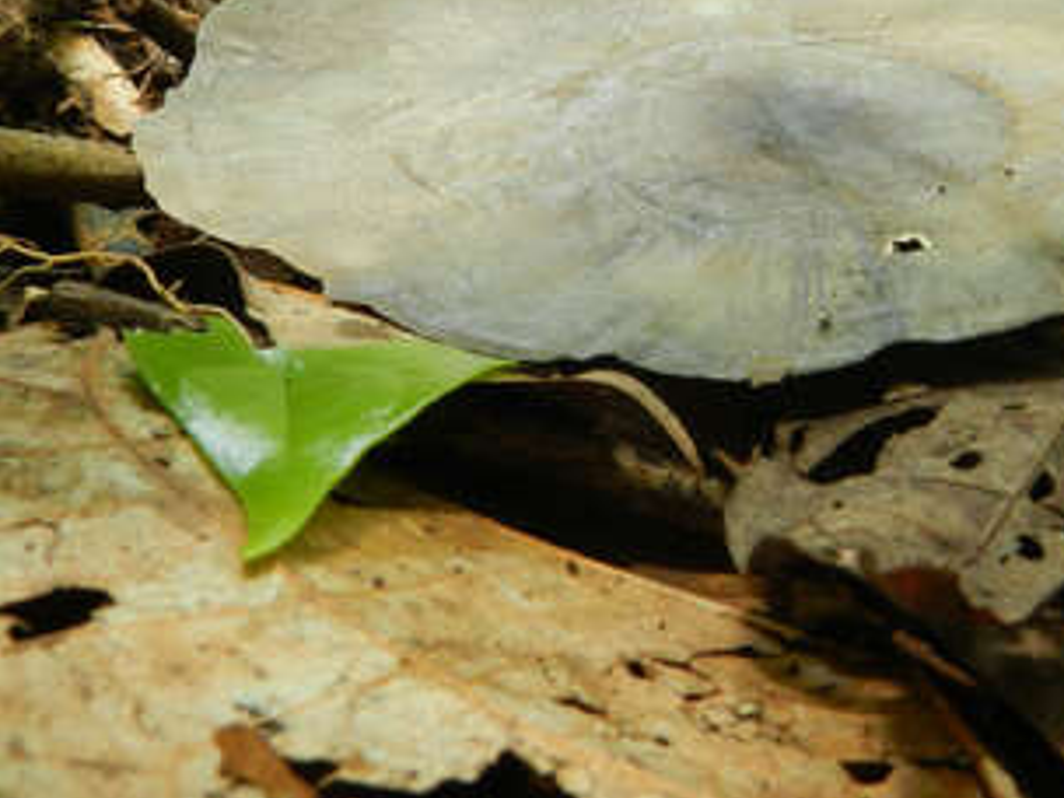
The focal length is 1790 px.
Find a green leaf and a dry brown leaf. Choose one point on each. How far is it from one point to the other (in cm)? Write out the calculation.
Green leaf: pixel (292, 411), depth ≈ 14.9 cm
Dry brown leaf: pixel (999, 495), depth ≈ 14.0 cm
Offset in the image plane ≈ 5.8 cm
Depth offset = 14.9 - 14.0 = 0.9 cm
Straight-line distance = √(offset in the image plane² + depth offset²) = √(5.8² + 0.9²) = 5.9 cm
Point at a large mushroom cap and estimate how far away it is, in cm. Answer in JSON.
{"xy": [747, 99], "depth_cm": 18.4}
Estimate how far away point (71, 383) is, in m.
0.155
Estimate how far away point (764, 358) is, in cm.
15.2
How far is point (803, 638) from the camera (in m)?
0.145
